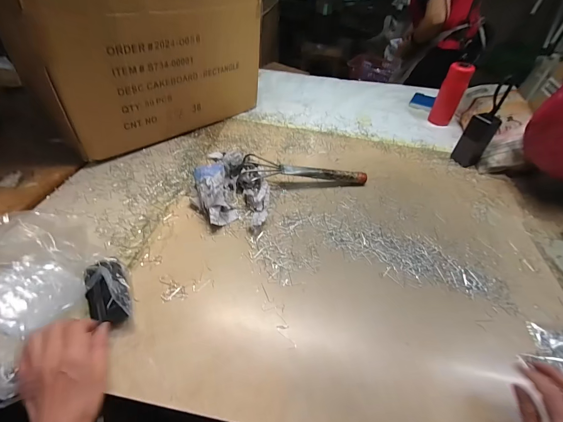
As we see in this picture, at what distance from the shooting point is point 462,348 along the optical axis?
430mm

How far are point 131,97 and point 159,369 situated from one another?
21.37 inches

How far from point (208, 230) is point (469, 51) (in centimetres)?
133.8

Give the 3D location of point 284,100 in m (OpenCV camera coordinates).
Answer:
(0.009, -0.375, 0.978)

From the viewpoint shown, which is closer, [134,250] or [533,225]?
[134,250]

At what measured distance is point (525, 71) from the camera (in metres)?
1.684

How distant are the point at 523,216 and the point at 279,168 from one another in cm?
54.4

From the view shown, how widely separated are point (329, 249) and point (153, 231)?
335 millimetres

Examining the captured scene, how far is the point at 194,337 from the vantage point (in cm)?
41.5

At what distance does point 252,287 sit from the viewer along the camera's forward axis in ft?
1.556

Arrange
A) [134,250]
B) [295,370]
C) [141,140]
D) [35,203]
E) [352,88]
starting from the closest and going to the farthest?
[295,370], [134,250], [35,203], [141,140], [352,88]

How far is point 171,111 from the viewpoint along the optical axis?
0.716 m

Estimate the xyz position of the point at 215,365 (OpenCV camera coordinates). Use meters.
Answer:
(-0.090, 0.210, 0.390)

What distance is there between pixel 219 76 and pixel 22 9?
0.393 metres

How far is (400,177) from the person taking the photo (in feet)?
2.326

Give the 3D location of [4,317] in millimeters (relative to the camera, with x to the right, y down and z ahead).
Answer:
(-383, 147, 396)

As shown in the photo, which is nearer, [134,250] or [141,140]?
[134,250]

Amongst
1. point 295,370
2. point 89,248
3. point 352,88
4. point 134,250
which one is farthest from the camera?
point 352,88

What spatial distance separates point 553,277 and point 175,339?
659 millimetres

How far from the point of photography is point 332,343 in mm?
421

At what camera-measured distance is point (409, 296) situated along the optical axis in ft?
1.577

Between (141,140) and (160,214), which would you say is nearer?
(160,214)

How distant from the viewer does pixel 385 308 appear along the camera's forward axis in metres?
0.466
